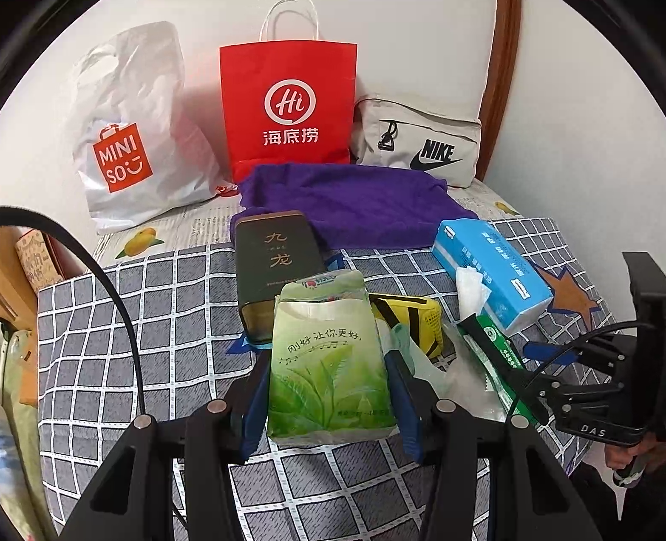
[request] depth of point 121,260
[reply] Its depth is about 11.4 inches.
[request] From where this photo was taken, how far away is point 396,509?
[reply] Maybe 4.9 inches.
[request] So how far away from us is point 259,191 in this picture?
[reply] Somewhere near 15.6 inches.
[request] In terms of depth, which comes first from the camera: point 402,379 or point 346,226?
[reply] It looks like point 402,379 is nearer.
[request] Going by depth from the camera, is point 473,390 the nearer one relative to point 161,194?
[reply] yes
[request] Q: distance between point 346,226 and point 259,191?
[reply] My estimate is 6.9 inches.
